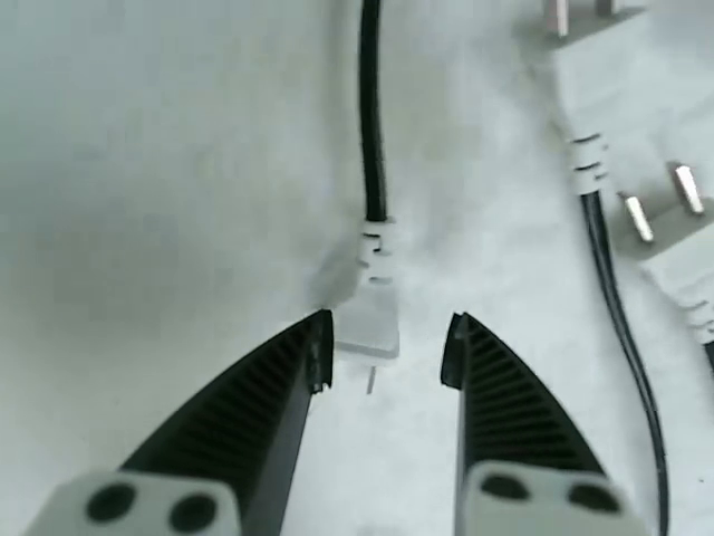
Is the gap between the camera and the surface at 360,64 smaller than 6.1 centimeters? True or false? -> false
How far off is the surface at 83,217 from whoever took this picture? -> 13.0 centimeters
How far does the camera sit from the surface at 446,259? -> 13.5 centimeters
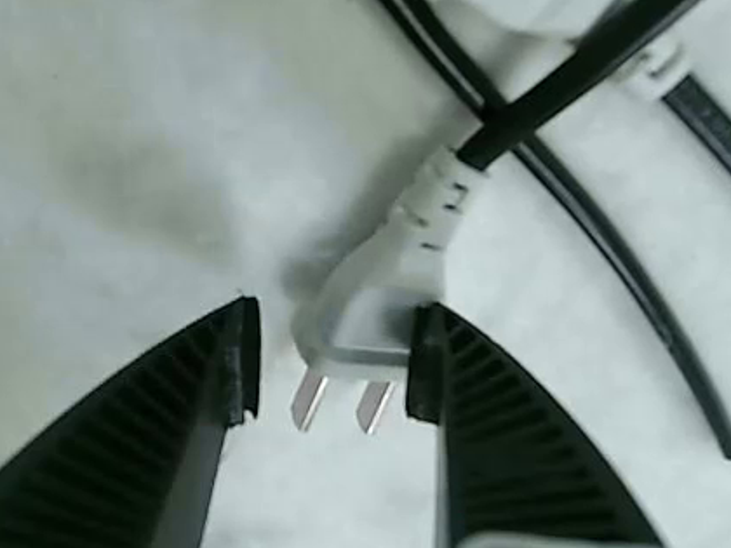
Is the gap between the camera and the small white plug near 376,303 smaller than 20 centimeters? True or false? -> true
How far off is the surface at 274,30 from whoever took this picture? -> 9.9 centimeters
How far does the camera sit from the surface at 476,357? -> 11.6 centimeters
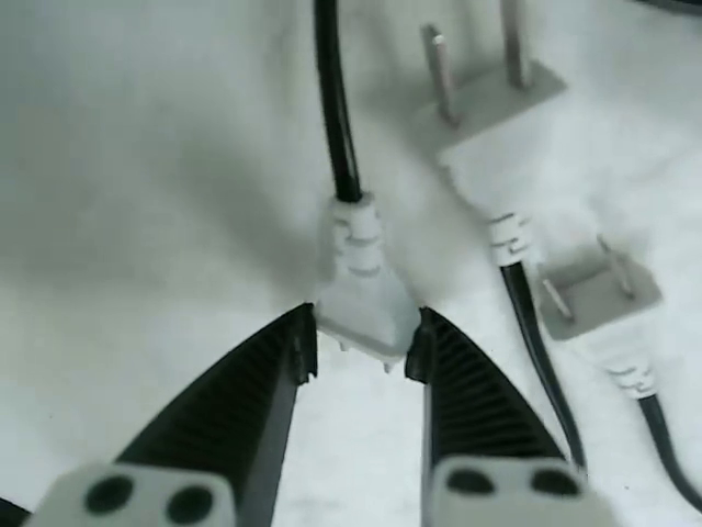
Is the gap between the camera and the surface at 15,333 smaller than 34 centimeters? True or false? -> true
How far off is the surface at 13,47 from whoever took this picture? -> 9.1 centimeters
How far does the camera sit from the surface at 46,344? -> 14.1 centimeters
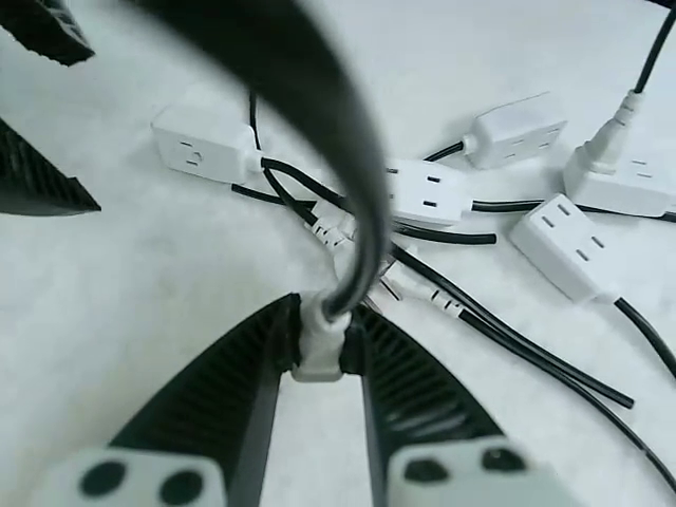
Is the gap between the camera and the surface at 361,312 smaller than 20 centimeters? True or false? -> true
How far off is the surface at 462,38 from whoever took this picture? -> 31.4 centimeters
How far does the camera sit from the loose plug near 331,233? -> 21.6 centimeters
